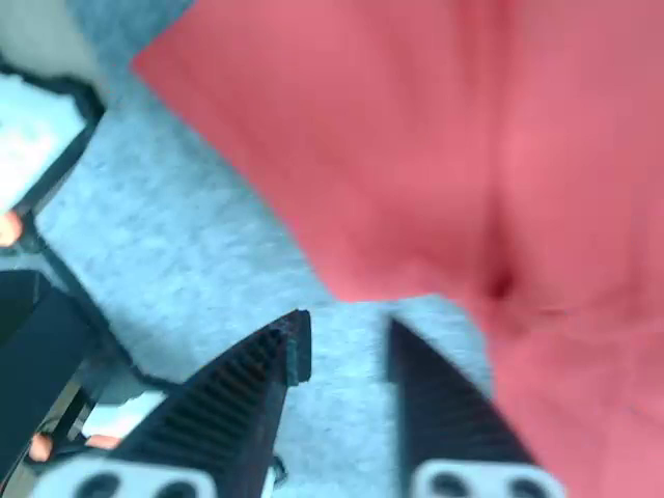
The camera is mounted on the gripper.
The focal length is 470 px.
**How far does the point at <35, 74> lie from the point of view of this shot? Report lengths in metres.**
That's 0.141 metres.

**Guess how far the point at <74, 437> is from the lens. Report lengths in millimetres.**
Approximately 247 millimetres.

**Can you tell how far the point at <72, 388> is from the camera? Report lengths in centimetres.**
It's about 24.5 centimetres away.

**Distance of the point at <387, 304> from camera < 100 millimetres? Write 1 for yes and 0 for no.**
0

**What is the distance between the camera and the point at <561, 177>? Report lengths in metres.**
Estimated at 0.143 metres.

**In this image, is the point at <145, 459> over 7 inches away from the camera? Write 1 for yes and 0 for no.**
0

